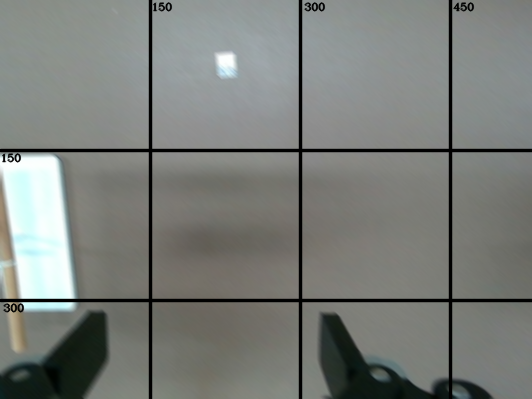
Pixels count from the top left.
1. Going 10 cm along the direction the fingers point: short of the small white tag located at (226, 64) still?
yes
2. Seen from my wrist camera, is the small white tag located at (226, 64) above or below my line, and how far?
up: 19.4 cm
